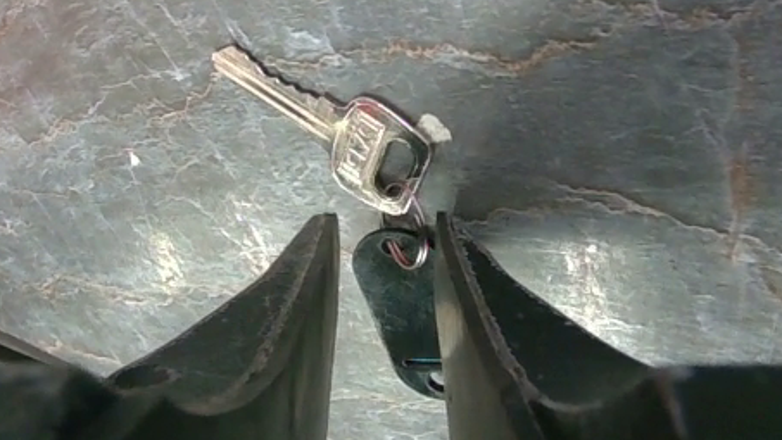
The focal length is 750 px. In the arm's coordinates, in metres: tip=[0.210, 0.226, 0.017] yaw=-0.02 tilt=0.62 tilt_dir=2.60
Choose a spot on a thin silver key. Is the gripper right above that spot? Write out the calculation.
Thin silver key: at (359, 126)
Spot straight below the gripper: (402, 214)
Gap right in the picture ≈ -0.010 m
Gap up in the picture ≈ 0.019 m
Picture right, in the arm's axes = (cos(yaw), sin(yaw)) = (cos(-0.02), sin(-0.02)) = (1.000, -0.020)
Picture up, in the arm's axes = (-sin(yaw), cos(yaw)) = (0.020, 1.000)
Move = gap right × picture right + gap up × picture up = -0.010 × (1.000, -0.020) + 0.019 × (0.020, 1.000) = (-0.010, 0.019) m
New position = tip + move = (0.210, 0.226) + (-0.010, 0.019) = (0.200, 0.245) m
Distance to move = √((-0.010)² + 0.019²) = 0.021 m
Lined up (within 0.02 m)? 0.021 ≥ 0.02, so no
